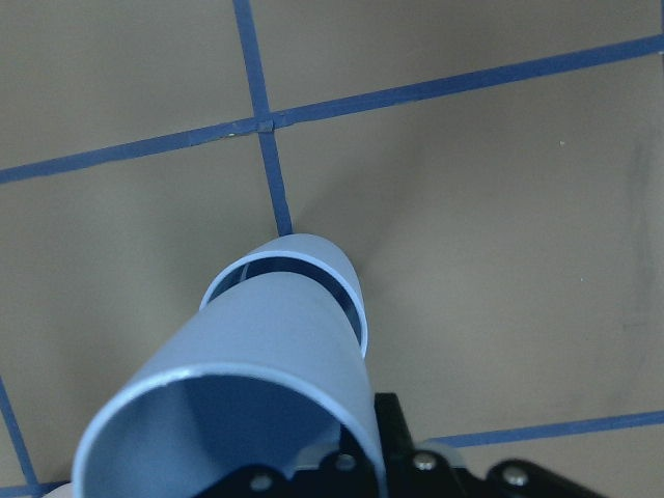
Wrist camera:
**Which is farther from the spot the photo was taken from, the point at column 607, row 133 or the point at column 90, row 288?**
The point at column 90, row 288 is further away.

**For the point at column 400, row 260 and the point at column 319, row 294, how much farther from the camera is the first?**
11.4 centimeters, approximately.

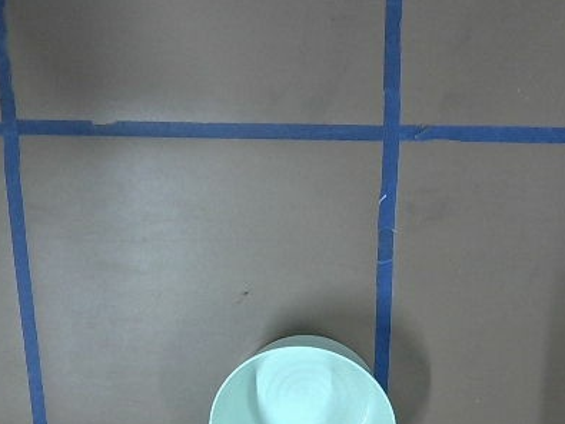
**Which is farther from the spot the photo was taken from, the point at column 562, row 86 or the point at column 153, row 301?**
The point at column 153, row 301 is further away.

